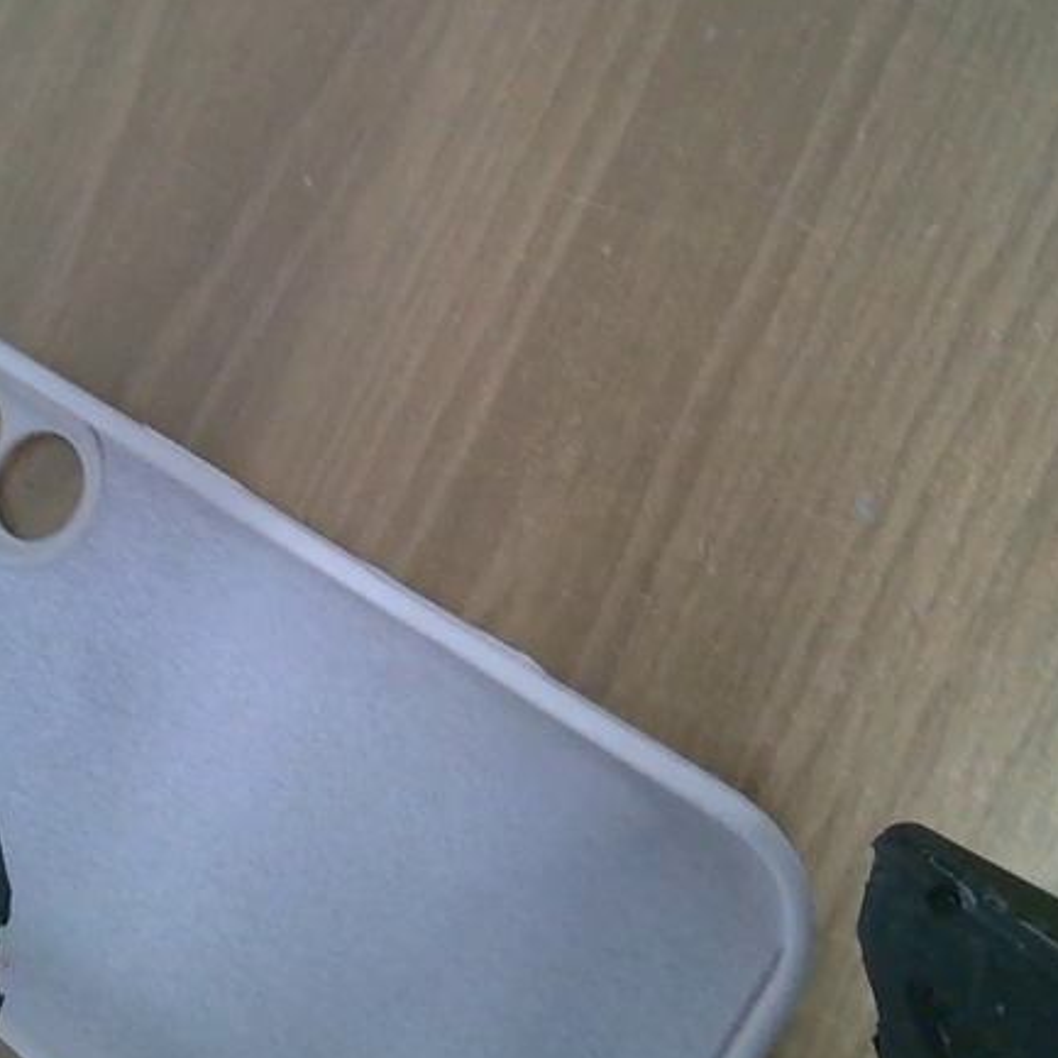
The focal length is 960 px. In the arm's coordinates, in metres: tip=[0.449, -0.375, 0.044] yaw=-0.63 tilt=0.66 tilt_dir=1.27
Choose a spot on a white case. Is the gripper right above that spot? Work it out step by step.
White case: pixel (345, 873)
Spot straight below the gripper: (475, 858)
Error right in the image ≈ -0.017 m
Error up in the image ≈ -0.002 m
Image right, in the arm's axes = (cos(yaw), sin(yaw)) = (cos(-0.63), sin(-0.63)) = (0.808, -0.589)
Image up, in the arm's axes = (-sin(yaw), cos(yaw)) = (0.589, 0.808)
Move = error right × image right + error up × image up = -0.017 × (0.808, -0.589) + (-0.002) × (0.589, 0.808) = (-0.015, 0.008) m
Target = tip + move = (0.449, -0.375) + (-0.015, 0.008) = (0.434, -0.367) m
Distance to move = √((-0.015)² + 0.008²) = 0.017 m
Lined up (within 0.02 m)? 0.017 < 0.02, so yes
